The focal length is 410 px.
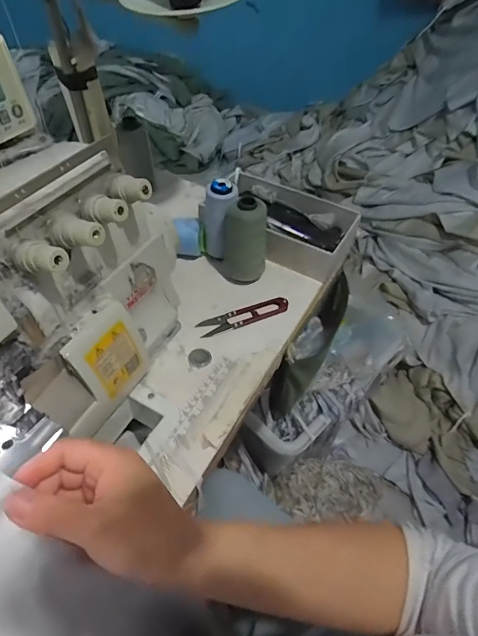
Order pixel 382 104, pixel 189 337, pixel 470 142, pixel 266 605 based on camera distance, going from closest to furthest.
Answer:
1. pixel 266 605
2. pixel 189 337
3. pixel 470 142
4. pixel 382 104

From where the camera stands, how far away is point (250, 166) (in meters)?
1.78

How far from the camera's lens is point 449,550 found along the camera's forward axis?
0.32 metres

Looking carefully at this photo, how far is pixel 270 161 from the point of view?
5.793 feet

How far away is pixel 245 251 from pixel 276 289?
64 mm

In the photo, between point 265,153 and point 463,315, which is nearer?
point 463,315

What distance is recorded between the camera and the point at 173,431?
413mm

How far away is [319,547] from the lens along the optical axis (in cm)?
31.8

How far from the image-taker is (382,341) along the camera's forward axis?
981 mm

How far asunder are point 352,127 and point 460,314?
0.92 m

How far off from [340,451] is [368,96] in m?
1.40

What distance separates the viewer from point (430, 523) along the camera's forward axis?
1.11 metres

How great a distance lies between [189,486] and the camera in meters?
0.38

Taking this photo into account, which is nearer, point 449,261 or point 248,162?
point 449,261

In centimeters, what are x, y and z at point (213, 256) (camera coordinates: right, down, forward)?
(-3.5, -8.4, 56.1)

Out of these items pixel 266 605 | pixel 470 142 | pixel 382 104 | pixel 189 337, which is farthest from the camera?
pixel 382 104

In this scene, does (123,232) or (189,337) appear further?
(189,337)

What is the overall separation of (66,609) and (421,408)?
1.19m

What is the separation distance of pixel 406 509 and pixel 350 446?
21.7 cm

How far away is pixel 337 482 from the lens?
3.604ft

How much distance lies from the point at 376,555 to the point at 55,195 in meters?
0.38

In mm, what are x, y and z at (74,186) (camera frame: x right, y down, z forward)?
(-127, -102, 316)

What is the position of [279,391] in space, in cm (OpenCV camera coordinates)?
(6.0, 10.9, 61.4)
